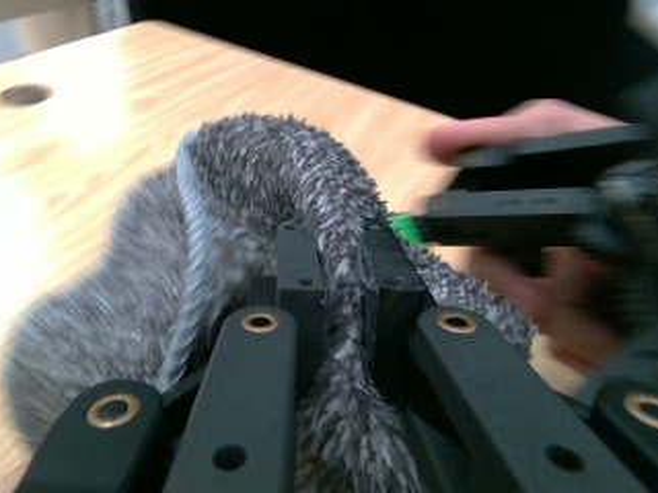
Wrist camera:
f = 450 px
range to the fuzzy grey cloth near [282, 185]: 10.7 centimetres
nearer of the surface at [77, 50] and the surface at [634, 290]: the surface at [634, 290]
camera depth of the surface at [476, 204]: 15.3 centimetres
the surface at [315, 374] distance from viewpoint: 7.9 centimetres
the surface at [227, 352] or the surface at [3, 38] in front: the surface at [227, 352]
